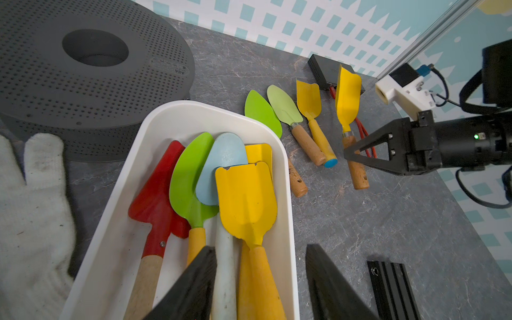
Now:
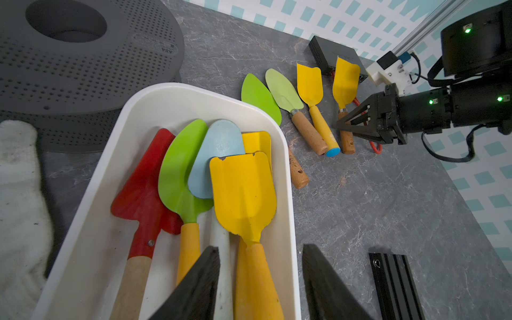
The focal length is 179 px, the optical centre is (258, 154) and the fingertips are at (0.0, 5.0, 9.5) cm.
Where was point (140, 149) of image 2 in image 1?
[154, 159]
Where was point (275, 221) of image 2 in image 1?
[276, 227]
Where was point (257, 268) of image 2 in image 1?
[259, 269]
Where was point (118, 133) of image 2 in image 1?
[138, 145]
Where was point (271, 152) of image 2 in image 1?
[272, 162]
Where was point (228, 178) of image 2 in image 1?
[233, 186]
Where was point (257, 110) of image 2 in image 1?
[259, 124]
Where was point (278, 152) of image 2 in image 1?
[278, 162]
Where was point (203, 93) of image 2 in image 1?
[211, 109]
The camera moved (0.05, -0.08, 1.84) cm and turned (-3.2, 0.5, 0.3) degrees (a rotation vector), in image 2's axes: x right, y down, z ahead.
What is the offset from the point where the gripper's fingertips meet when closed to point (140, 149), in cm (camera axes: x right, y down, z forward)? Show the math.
In image 1: (154, 159)
Lens distortion: small
Without the rotation = (154, 159) rotated by (3.2, -0.5, -0.3) degrees = (152, 150)
Parallax in x = 152 - 140 = 12 px
Pixels from centre = 152 - 258 = -106 px
Depth = (focal length * move right - pixels from centre * move ahead) / parallax = (179 * 0.05 - (-106) * 1.84) / 12 = (8.95 - (-195.04)) / 12 = 203.99 / 12 = 17.0 cm
Right of the camera = (x - centre x) * depth / focal length = (140 - 258) * 17.0 / 179 = -11.2 cm
Down from the camera = (y - centre y) * depth / focal length = (149 - 154) * 17.0 / 179 = -0.5 cm
Offset = (right, down, depth) - fingertips = (-11.2, -0.5, 17.0) - (0.0, 5.0, 9.5) = (-11.2, -5.5, 7.5) cm
Would closing now pinch that exact spot? no
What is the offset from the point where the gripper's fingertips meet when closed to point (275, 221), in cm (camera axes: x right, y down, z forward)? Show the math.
In image 1: (276, 227)
Lens distortion: small
Without the rotation = (276, 227) rotated by (3.2, -0.5, -0.3) degrees = (274, 215)
Parallax in y = 215 - 221 = -6 px, too small to triangulate
Depth by eye ≈ 19.0 cm
Right of the camera ≈ 1.8 cm
Down from the camera ≈ 6.6 cm
Offset = (right, down, depth) - fingertips = (1.8, 6.6, 19.0) - (0.0, 5.0, 9.5) = (1.8, 1.6, 9.5) cm
Would closing now pinch that exact spot? no
